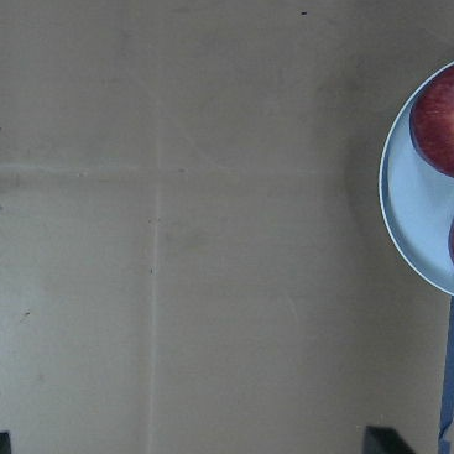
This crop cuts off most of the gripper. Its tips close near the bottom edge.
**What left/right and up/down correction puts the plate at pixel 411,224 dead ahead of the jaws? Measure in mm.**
Right: 185 millimetres, up: 43 millimetres

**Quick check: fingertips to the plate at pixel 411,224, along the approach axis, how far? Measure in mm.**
Approximately 264 millimetres

